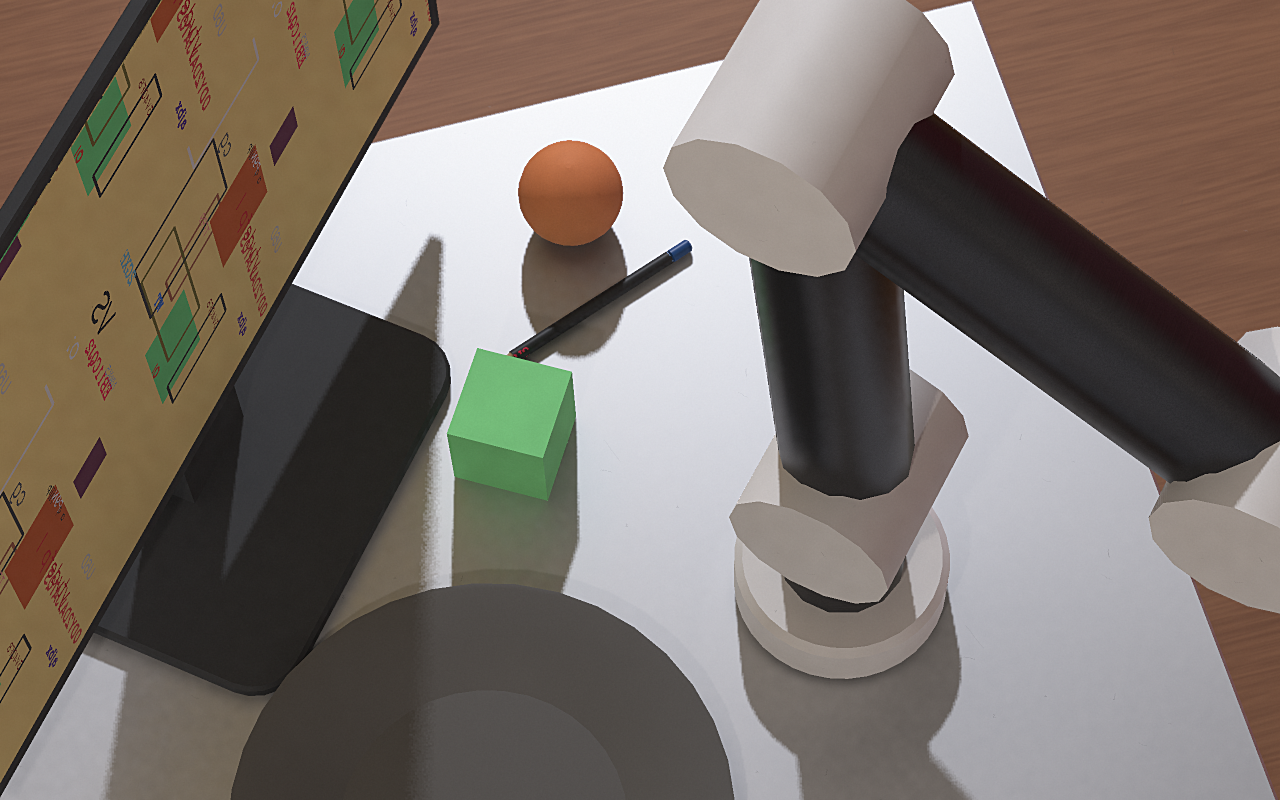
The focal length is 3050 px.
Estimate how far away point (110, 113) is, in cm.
127.5
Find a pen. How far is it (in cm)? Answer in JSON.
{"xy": [601, 300], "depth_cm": 163.7}
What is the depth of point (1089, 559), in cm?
157.0
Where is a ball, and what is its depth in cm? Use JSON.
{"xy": [570, 193], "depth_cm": 161.4}
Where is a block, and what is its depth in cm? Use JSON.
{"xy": [512, 424], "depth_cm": 155.5}
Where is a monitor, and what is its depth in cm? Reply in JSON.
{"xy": [198, 350], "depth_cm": 147.7}
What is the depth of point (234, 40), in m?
1.374
